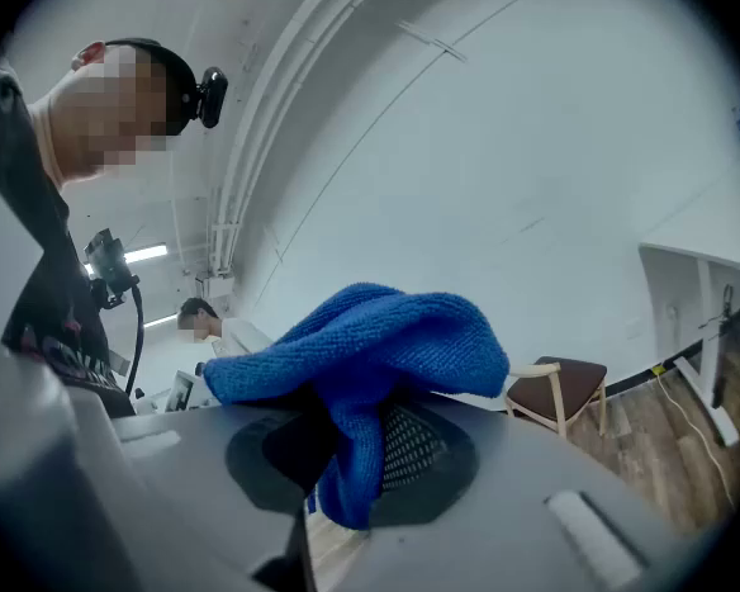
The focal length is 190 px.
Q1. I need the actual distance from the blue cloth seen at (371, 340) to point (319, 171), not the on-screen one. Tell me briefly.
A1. 6.0ft or so.

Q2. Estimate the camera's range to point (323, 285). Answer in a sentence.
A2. It's about 6.0ft away.

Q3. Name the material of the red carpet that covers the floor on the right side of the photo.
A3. The floor on the right isn't covered by a red carpet; it has brown wood-look planks.

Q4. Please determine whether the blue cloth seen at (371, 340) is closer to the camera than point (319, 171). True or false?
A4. true

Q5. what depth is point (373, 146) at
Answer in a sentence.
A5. The camera is 3.6ft from point (373, 146).

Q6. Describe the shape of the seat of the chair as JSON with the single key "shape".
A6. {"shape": "roughly square with rounded corners"}

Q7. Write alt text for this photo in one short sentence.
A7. A wide-angle gripper view of a bunched blue cloth in a white room, with two people on the left and a chair on the right.

